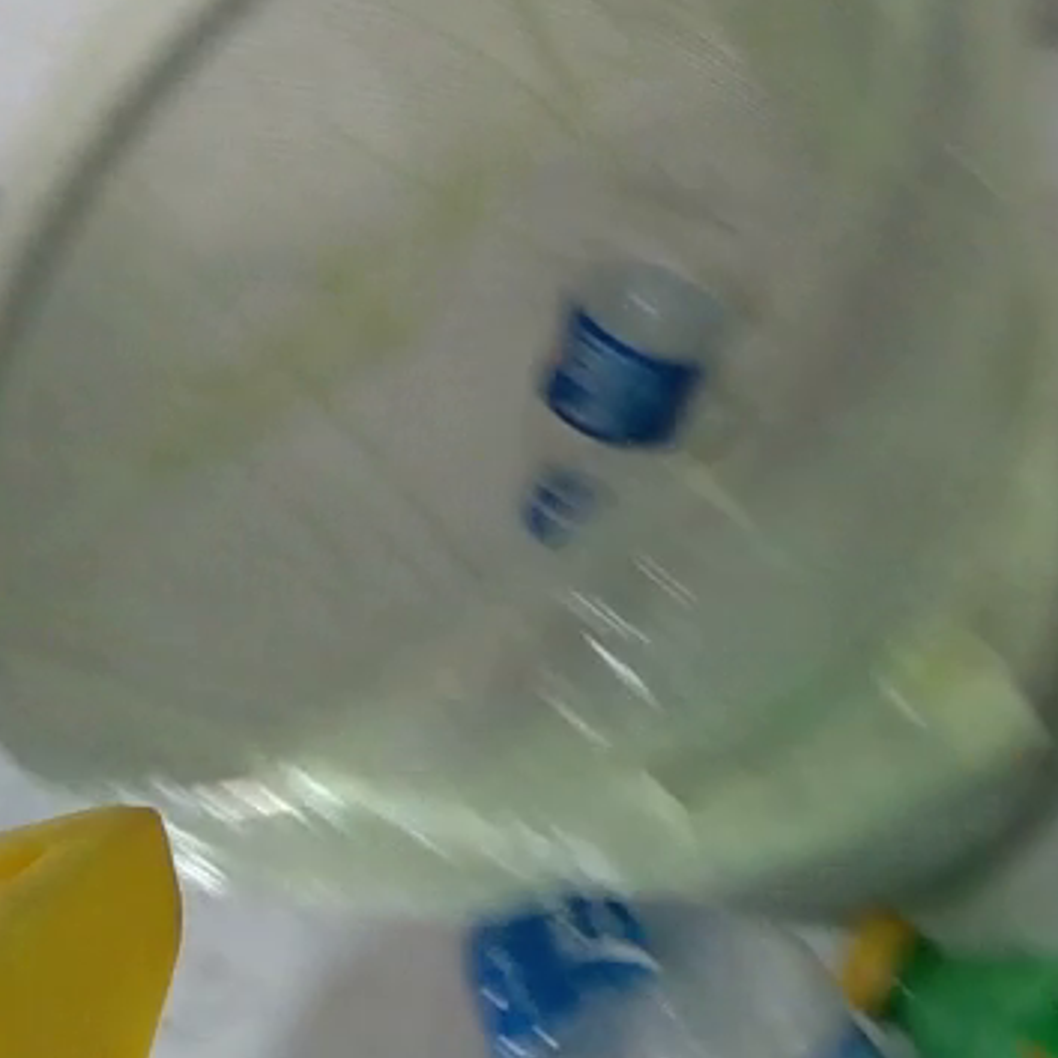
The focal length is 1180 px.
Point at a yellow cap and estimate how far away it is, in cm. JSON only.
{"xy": [883, 936], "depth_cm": 35.3}
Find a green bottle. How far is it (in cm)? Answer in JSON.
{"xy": [1008, 1038], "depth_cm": 31.2}
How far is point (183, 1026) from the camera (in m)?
0.527
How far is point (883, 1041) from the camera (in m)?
0.354
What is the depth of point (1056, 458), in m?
0.247
